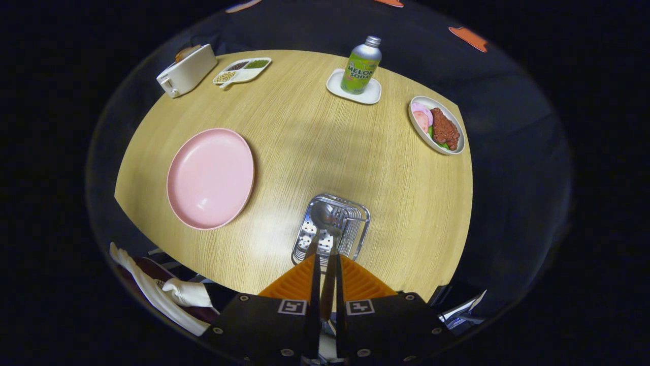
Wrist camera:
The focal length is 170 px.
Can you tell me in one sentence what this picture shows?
A fisheye view from a gripper looks over a light wooden table set with a pink plate, a green bottle on a small white dish, a bowl of food, a divided dish, a white container and a metal tray.

When you look at this picture and think about how far things are from the camera, which would you say is nearer, pixel 329,83 or pixel 277,202? Reply in plain English.
Pixel 277,202, I think.

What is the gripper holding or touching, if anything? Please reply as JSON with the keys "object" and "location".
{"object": "a utensil with a rounded dark grey end", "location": "between the gripper's fingers, over the metal tray"}

Please report the distance between the lens and pixel 296,212. Reply in plain English.
That's 0.285m.

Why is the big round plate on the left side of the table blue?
The plate on the left is actually pink, not blue.

nearer the camera? pixel 379,260 or pixel 409,132
Reply in plain English.
That would be pixel 379,260.

the wooden table at 304,132 further than 0.74m from cam
nope

